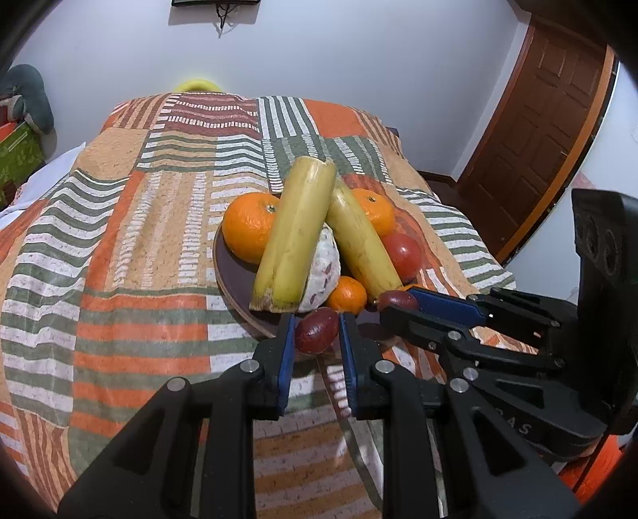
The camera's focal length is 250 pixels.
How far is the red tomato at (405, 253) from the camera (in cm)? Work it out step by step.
Actual span ≈ 4.5 cm
Endpoints: (394, 231), (416, 274)
Apparent span = √((416 − 394)² + (274 − 231)²) = 48 px
Distance from the camera = focal length × actual span ÷ apparent span = 250 × 4.5 ÷ 48 = 23.4 cm
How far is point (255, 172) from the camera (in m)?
0.308
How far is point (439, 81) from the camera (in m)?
1.188
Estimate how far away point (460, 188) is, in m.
1.901
